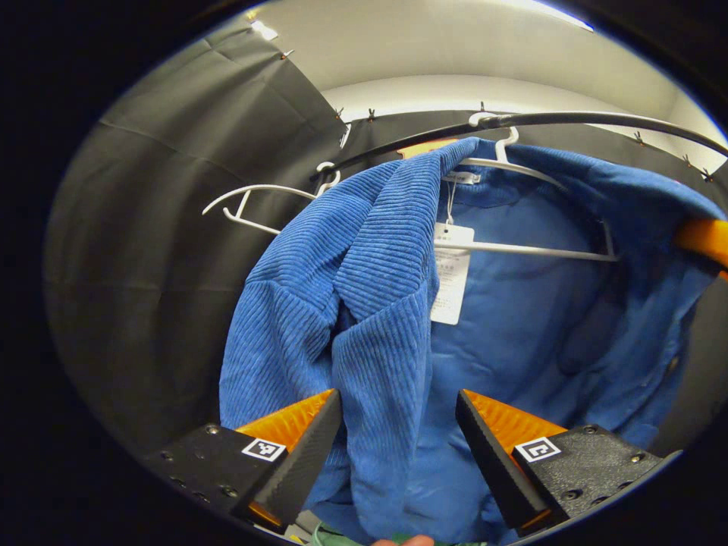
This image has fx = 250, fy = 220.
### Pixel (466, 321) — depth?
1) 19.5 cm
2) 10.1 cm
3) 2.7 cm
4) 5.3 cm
1

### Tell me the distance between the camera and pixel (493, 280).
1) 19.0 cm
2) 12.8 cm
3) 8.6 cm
1

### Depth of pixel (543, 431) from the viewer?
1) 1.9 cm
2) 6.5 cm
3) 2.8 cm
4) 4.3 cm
2

